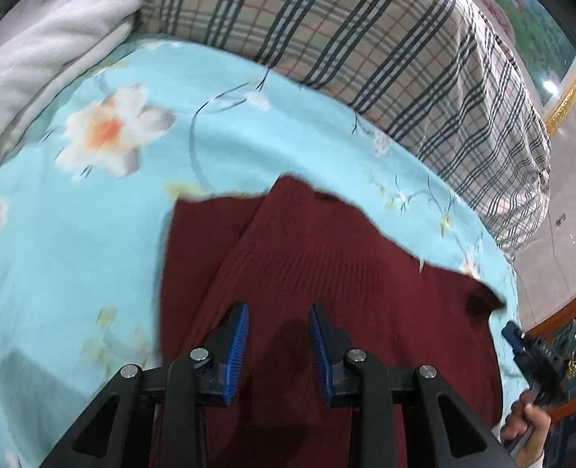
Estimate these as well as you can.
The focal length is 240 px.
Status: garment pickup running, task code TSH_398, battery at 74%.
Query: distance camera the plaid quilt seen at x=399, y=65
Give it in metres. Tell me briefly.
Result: 0.263 metres.
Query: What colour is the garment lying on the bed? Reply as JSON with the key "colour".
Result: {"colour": "maroon"}
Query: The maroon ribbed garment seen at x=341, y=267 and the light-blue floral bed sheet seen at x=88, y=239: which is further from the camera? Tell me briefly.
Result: Probably the maroon ribbed garment.
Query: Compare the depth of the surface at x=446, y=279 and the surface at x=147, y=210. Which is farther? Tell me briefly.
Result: The surface at x=446, y=279 is the farther one.
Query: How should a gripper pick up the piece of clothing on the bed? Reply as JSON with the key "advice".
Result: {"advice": "Pinch a raised fold or an edge of the cloth, avoid catching the sheet underneath, and lift slowly."}
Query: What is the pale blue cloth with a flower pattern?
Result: A bed sheet
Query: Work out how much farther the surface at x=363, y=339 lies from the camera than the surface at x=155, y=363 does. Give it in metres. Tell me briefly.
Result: Depth difference is 0.042 metres.
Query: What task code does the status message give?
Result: The task code is TSH_398.
